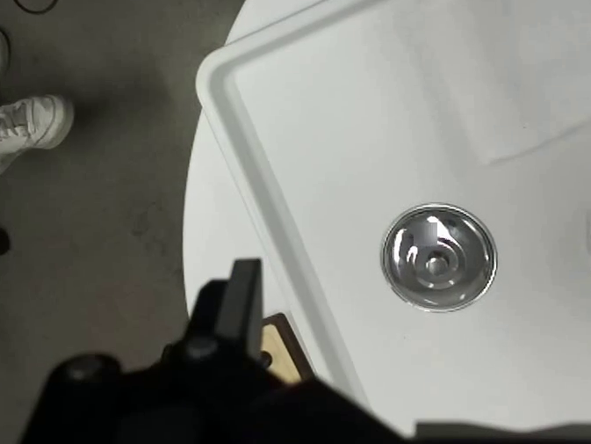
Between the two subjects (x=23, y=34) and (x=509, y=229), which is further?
(x=23, y=34)

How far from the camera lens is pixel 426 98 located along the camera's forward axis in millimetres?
501

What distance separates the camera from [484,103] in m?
0.475

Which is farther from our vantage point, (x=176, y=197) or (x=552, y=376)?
(x=176, y=197)

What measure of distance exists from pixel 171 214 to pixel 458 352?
967 millimetres

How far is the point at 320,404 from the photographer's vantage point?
94 mm

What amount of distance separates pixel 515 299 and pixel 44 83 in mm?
1191

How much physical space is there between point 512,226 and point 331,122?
0.168 meters

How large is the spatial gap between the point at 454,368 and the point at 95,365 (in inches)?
19.51

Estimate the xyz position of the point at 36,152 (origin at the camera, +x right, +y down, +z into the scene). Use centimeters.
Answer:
(-57.8, -15.6, 145.3)

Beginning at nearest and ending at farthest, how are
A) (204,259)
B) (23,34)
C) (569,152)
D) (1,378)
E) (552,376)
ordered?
(569,152), (552,376), (204,259), (23,34), (1,378)

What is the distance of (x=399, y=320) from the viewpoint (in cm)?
56.3

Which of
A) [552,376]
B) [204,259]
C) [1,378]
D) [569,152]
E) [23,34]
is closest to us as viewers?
[569,152]

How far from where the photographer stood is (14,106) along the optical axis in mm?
1163

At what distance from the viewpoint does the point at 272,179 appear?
56.2cm

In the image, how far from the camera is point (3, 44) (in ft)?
4.523

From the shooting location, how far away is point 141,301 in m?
1.502

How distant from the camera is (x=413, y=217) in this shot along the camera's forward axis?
0.531 metres

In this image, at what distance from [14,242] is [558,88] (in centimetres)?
138.2

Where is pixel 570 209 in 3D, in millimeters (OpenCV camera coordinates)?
(213, -10, 493)

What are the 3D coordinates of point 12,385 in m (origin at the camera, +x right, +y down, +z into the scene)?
(-0.715, 0.414, 1.665)

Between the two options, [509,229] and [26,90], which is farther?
[26,90]

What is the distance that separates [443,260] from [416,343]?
0.269ft
